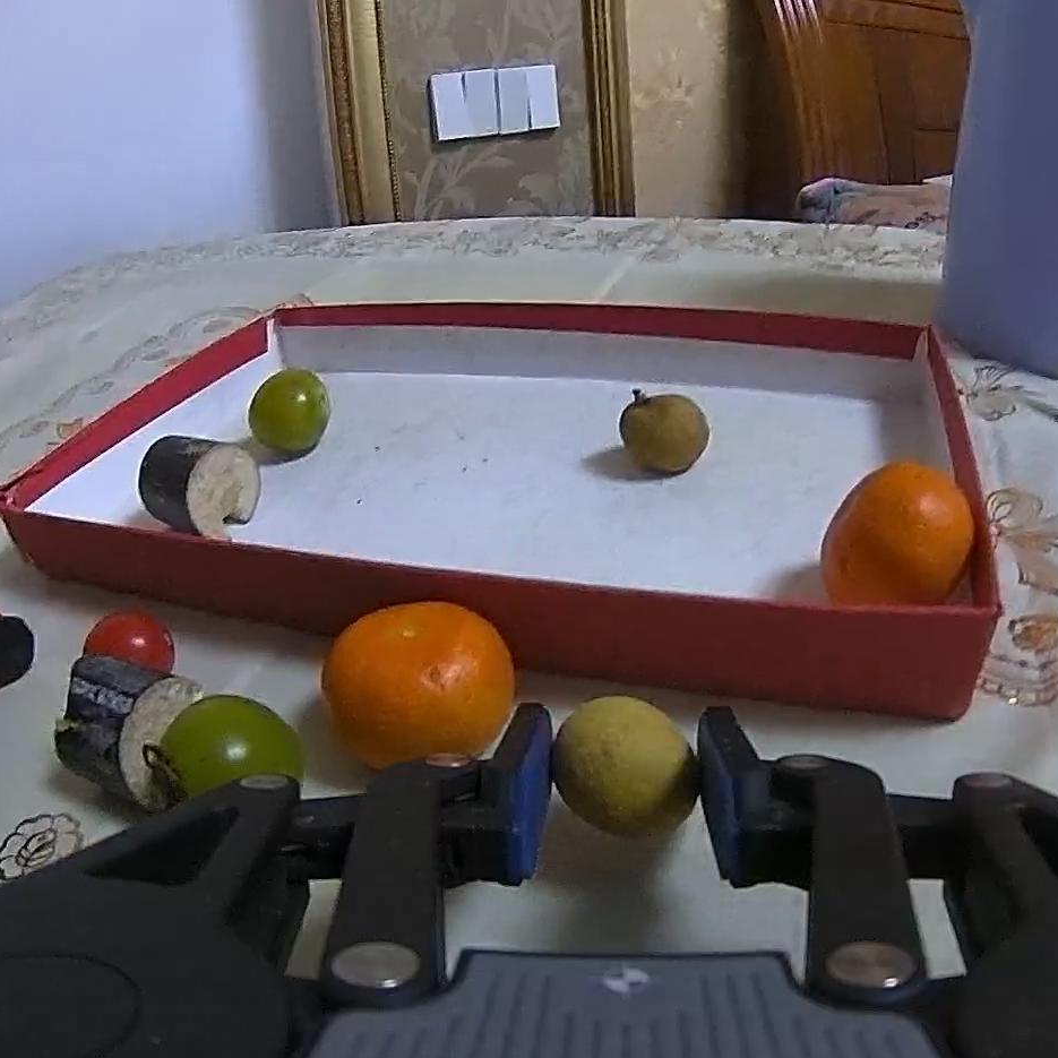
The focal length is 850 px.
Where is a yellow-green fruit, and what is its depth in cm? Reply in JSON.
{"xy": [625, 768], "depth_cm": 13.2}
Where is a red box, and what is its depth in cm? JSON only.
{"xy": [467, 472], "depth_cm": 31.0}
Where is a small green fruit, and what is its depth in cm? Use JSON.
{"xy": [292, 405], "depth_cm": 31.8}
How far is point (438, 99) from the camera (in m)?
0.971
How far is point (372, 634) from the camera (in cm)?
18.5
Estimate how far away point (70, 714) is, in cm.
16.5
